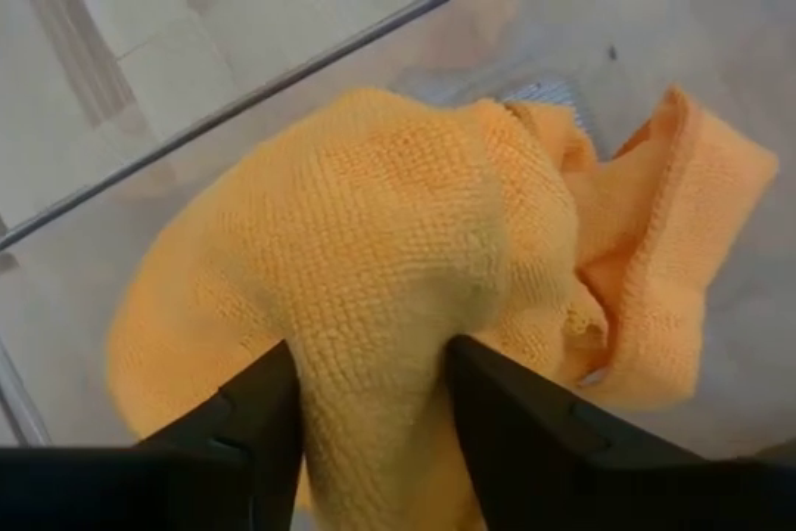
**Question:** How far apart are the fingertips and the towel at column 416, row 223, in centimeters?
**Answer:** 3.2

